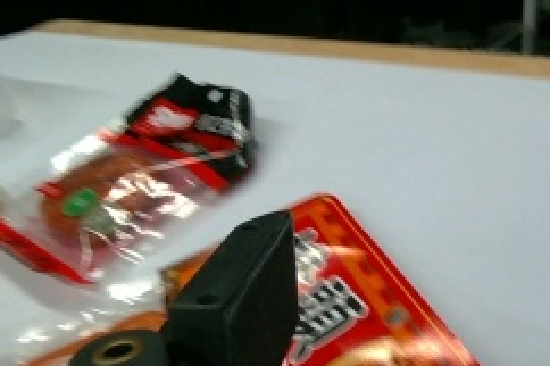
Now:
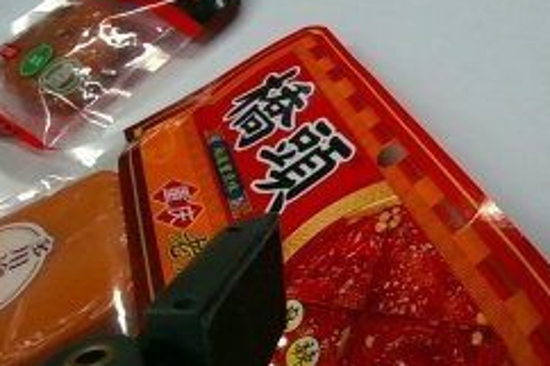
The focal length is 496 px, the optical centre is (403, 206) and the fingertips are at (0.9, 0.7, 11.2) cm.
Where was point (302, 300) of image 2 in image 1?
out of view
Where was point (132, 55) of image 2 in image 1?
[163, 202]
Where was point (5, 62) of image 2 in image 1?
[49, 200]
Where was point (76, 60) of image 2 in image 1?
[116, 204]
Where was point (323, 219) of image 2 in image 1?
[345, 365]
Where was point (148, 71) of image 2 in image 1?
[179, 217]
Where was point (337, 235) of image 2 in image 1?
out of view
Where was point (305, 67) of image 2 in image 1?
[320, 230]
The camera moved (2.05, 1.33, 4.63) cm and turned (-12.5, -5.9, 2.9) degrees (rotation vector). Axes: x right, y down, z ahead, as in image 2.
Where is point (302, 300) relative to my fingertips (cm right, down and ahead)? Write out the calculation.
In image 1: out of view, so can't triangulate
Depth ≈ 12.0 cm
Right of the camera = (x − centre x) × depth / focal length = (302 − 403) × 12.0 / 496 = -2.4 cm
Down from the camera = (y − centre y) × depth / focal length = (300 − 206) × 12.0 / 496 = 2.3 cm
From the fingertips = (right, down, depth) − fingertips = (-2.4, 2.3, 12.0) − (0.9, 0.7, 11.2) = (-3.3, 1.6, 0.8) cm
Would the fingertips close on that exact spot? no
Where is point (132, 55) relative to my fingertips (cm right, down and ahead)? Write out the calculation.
In image 1: (163, 202)
Lens distortion: small
With the camera's turn undone = (163, 202) rotated by (12.5, 5.9, -2.9) degrees = (216, 105)
Shift in x = 216 − 132 = 84 px
Pixels from centre = 216 − 403 = -187 px
Depth = (focal length × move right − pixels from centre × move ahead) / shift = (496 × 2.05 − (-187) × 4.63) / 84 = (1016.8 − (-865.81)) / 84 = 1882.61 / 84 = 22.4 cm
Right of the camera = (x − centre x) × depth / focal length = (132 − 403) × 22.4 / 496 = -12.2 cm
Down from the camera = (y − centre y) × depth / focal length = (55 − 206) × 22.4 / 496 = -6.8 cm
From the fingertips = (right, down, depth) − fingertips = (-12.2, -6.8, 22.4) − (0.9, 0.7, 11.2) = (-13.1, -7.5, 11.2) cm
Would the fingertips close on that exact spot? no
